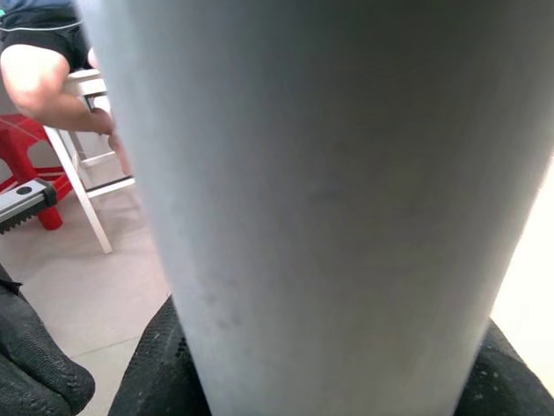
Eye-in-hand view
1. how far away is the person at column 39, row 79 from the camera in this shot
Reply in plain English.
The photo places the person at column 39, row 79 at a depth of 32.8 in.
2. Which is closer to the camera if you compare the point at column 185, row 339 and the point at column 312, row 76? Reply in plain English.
Between the point at column 185, row 339 and the point at column 312, row 76, the one that comes first in depth is the point at column 312, row 76.
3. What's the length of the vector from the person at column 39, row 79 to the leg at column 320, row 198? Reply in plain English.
The direct distance between the person at column 39, row 79 and the leg at column 320, row 198 works out to 39.9 in.
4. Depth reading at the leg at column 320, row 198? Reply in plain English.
Measured from the camera, the leg at column 320, row 198 is 1.9 in away.
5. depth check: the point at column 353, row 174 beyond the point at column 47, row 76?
No.
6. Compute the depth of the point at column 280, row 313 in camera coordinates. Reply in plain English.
In this image, the depth of the point at column 280, row 313 is roughly 2.2 in.
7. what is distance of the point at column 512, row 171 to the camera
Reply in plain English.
From the viewpoint of this photo, the point at column 512, row 171 is 1.9 in away.
